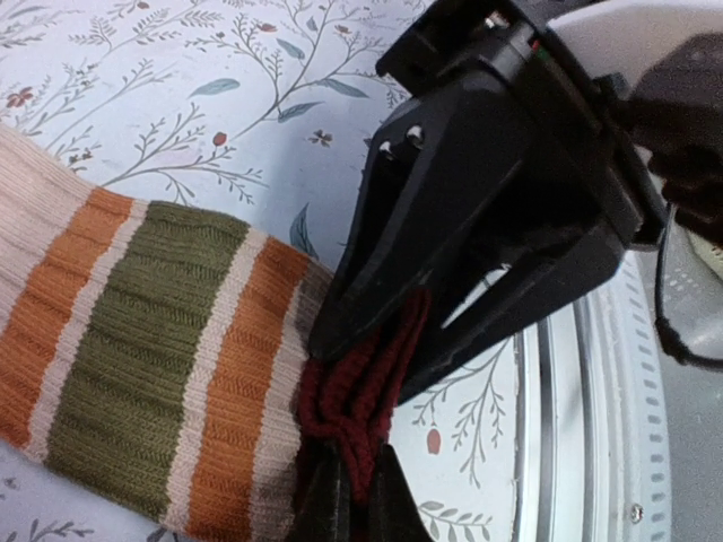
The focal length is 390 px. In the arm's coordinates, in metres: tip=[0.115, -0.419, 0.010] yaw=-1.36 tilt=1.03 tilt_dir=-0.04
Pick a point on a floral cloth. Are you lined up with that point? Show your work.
Floral cloth: at (242, 107)
Going straight down, the gripper lands at: (346, 460)
Error right in the picture ≈ -0.052 m
Error up in the picture ≈ 0.135 m
Picture right, in the arm's axes = (cos(yaw), sin(yaw)) = (cos(-1.36), sin(-1.36)) = (0.209, -0.978)
Picture up, in the arm's axes = (-sin(yaw), cos(yaw)) = (0.978, 0.209)
Move = error right · picture right + error up · picture up = -0.052 · (0.209, -0.978) + 0.135 · (0.978, 0.209) = (0.121, 0.079) m
Target = tip + move = (0.115, -0.419) + (0.121, 0.079) = (0.236, -0.340) m
Distance to move = √(0.121² + 0.079²) = 0.145 m
Lined up (within 0.02 m)? 0.145 ≥ 0.02, so no
